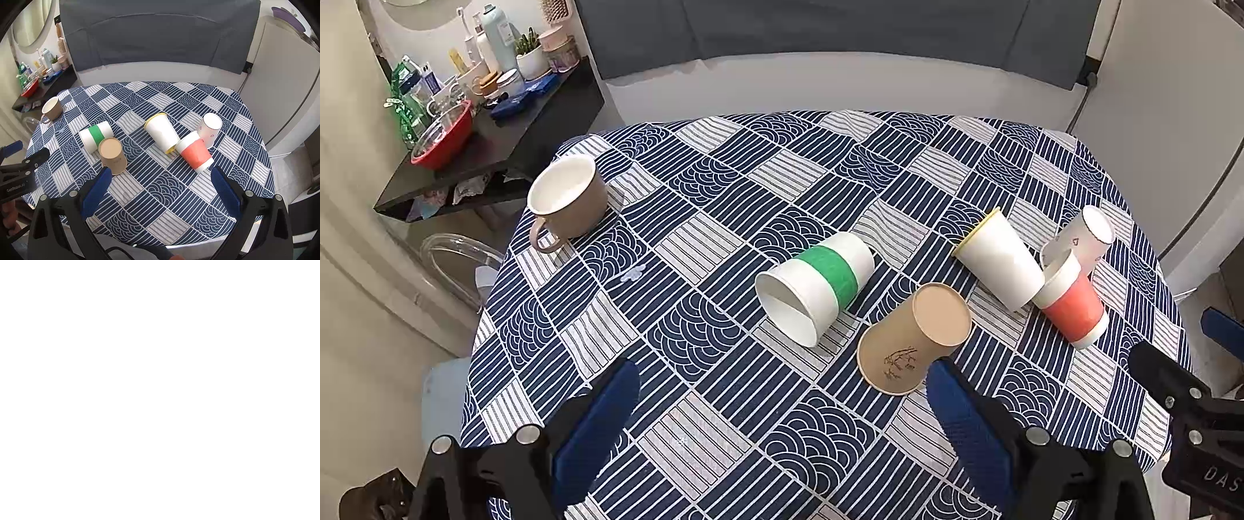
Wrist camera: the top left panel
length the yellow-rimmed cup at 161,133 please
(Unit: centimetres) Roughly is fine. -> 9
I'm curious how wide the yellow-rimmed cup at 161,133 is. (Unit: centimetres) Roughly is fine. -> 6
